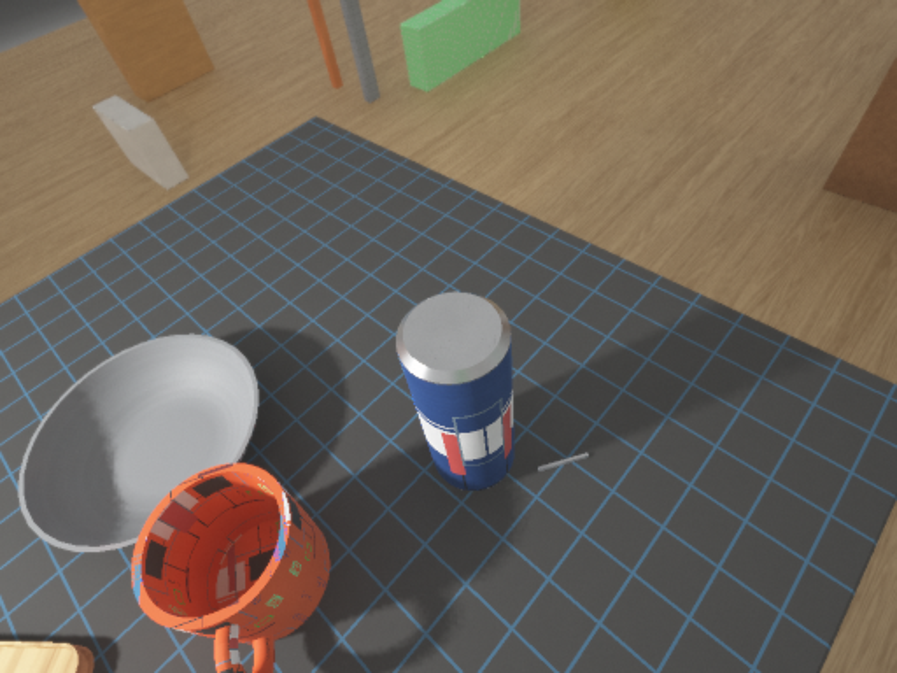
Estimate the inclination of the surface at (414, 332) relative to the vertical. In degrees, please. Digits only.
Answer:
89
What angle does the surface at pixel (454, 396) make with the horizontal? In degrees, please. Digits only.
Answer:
90
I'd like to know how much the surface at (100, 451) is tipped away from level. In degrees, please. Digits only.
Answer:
32
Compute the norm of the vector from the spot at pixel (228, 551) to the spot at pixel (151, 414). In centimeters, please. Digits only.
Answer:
13.2
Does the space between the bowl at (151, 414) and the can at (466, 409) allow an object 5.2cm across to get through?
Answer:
yep
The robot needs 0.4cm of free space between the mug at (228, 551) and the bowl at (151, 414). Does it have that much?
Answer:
yep
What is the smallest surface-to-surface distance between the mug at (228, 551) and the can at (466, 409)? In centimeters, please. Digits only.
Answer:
7.7
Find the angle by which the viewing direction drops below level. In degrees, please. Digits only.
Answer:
52
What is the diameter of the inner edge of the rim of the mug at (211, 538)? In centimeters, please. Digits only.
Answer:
6.8
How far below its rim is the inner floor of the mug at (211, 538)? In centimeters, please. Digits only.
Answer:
7.1
